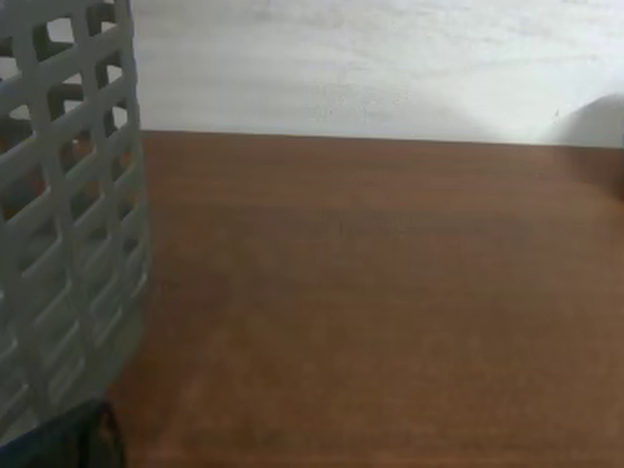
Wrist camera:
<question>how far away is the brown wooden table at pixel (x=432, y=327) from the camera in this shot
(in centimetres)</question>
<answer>36.5</answer>
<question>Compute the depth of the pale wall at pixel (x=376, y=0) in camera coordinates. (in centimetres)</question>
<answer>55.4</answer>
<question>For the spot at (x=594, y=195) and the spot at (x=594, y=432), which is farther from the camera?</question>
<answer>spot at (x=594, y=195)</answer>
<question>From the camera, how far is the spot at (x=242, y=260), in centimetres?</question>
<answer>44.2</answer>
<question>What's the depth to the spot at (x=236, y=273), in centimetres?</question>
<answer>42.9</answer>
